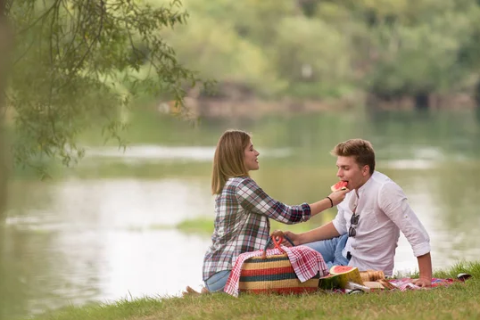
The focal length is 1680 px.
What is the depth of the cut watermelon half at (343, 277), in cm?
1150.9
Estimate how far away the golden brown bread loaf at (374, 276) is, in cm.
1208.6
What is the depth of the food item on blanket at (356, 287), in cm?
1130.3
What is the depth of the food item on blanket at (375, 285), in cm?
1150.9
